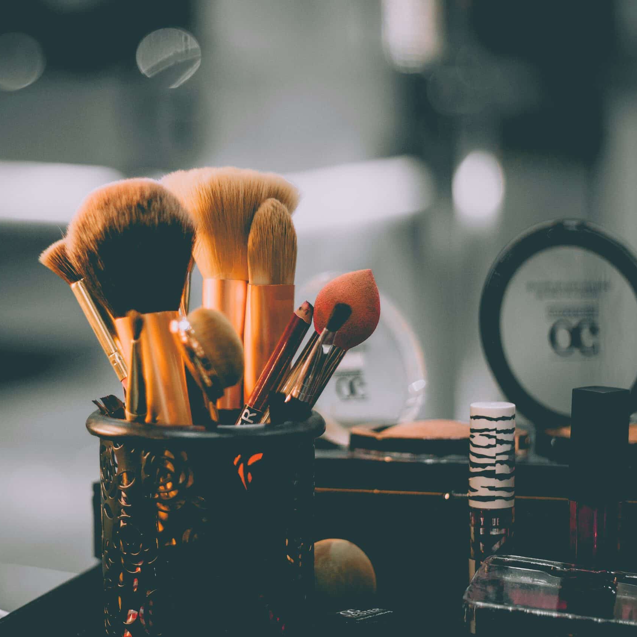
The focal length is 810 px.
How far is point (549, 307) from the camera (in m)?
0.402
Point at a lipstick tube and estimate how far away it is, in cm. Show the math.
Pixel: (597, 475)
Edges: (593, 566), (600, 387)
Span in pixels = √((600 - 593)² + (566 - 387)²) = 179 px
Physical span ≈ 6.4 cm
Depth = focal length × physical span / span in pixels = 810 × 6.4 / 179 = 29.0 cm
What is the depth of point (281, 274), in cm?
28.8
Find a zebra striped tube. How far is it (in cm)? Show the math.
Pixel: (490, 480)
Edges: (471, 578), (493, 402)
Span in pixels = √((493 - 471)² + (578 - 402)²) = 177 px
Physical span ≈ 6.6 cm
Depth = focal length × physical span / span in pixels = 810 × 6.6 / 177 = 30.2 cm
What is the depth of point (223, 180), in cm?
29.2
